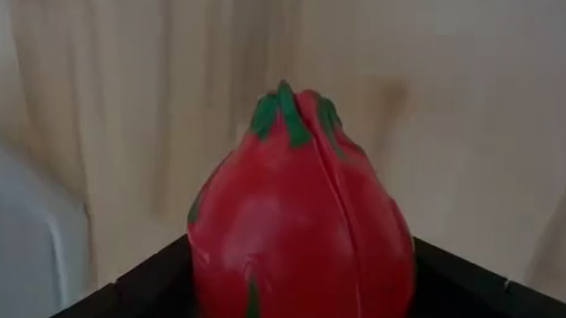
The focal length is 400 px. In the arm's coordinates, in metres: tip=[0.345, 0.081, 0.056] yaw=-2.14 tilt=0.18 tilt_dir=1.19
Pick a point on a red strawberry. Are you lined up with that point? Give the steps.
Red strawberry: at (302, 247)
Spot straight below the gripper: (296, 252)
Offset right in the image ~ 0.004 m
Offset up in the image ~ 0.022 m
Image right, in the arm's axes = (cos(yaw), sin(yaw)) = (cos(-2.14), sin(-2.14)) = (-0.539, -0.842)
Image up, in the arm's axes = (-sin(yaw), cos(yaw)) = (0.842, -0.539)
Move = offset right * image right + offset up * image up = 0.004 * (-0.539, -0.842) + 0.022 * (0.842, -0.539) = (0.016, -0.015) m
New position = tip + move = (0.345, 0.081) + (0.016, -0.015) = (0.361, 0.066) m
Length of the move = sqrt(0.016**2 + (-0.015)**2) = 0.022 m
Lined up (within 0.02 m)? 0.022 >= 0.02, so no
